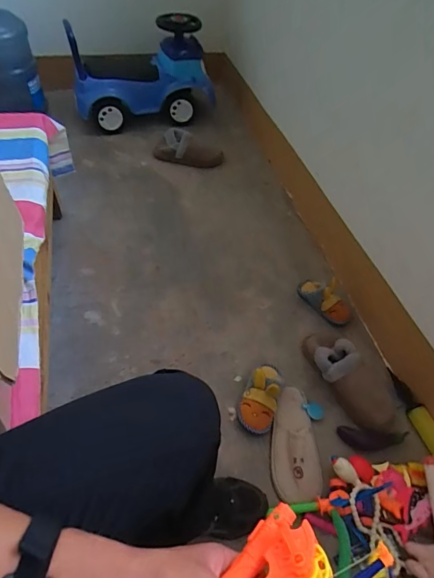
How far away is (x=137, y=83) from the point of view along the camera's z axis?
1.471 metres

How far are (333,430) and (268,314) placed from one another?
34.7 cm

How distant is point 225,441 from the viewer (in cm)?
85.8

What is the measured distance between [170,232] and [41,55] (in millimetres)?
976

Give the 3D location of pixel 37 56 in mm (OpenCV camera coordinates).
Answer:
(-728, -945, 1558)

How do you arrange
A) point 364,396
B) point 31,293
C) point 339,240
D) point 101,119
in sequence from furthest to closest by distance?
1. point 101,119
2. point 339,240
3. point 364,396
4. point 31,293

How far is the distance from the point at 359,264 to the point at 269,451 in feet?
2.580

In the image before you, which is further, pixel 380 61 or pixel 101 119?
pixel 101 119

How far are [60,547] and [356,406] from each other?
0.721 m

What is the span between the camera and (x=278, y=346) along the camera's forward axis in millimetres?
1011

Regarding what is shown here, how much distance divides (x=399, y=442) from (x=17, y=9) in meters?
1.679

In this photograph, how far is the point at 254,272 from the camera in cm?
119.1

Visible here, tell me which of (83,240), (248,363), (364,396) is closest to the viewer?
(364,396)

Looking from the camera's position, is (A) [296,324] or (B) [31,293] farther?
(A) [296,324]

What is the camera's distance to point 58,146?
1.149 m

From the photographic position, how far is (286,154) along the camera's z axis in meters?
1.521

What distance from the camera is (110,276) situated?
45.12 inches

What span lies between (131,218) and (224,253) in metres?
0.340

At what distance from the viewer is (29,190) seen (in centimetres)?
81.4

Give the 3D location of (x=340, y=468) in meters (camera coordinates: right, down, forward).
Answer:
(0.249, 0.360, 0.777)

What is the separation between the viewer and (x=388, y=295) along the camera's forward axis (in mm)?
1379

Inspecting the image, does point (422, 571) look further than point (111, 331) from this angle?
No

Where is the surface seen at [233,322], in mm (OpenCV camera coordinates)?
(46, 93, 1081)
